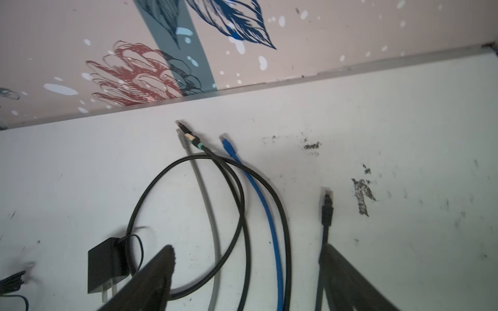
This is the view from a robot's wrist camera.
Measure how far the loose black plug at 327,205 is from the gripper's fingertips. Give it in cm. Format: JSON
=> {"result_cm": 16.9}
